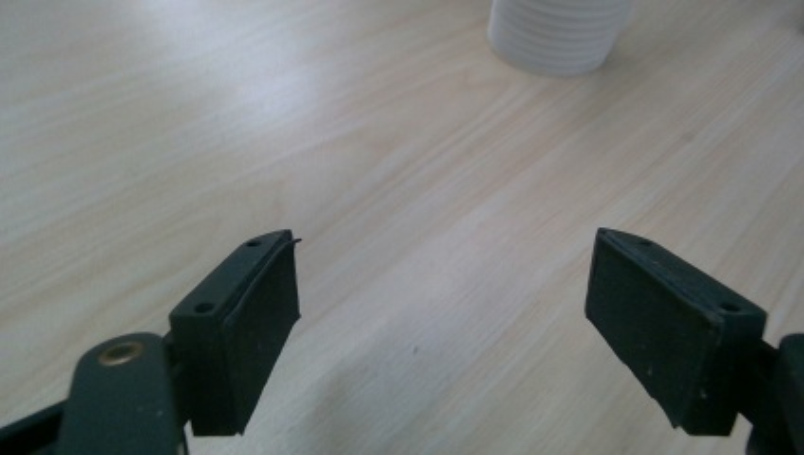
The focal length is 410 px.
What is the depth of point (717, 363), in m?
0.064
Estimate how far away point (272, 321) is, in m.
0.086
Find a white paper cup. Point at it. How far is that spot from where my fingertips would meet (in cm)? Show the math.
Where the fingertips would meet: pixel (437, 255), depth ≈ 11.4 cm
White paper cup: pixel (554, 35), depth ≈ 21.3 cm
Ahead = object depth - fingertip depth = 21.3 - 11.4 = 9.9 cm
Right of the fingertips ≈ 7.0 cm
Down from the fingertips ≈ -10.8 cm
Straight-line distance = √(ahead² + right² + down²) = √(9.9² + 7.0² + (-10.8)²) = 16.2 cm
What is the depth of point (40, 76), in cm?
21.5
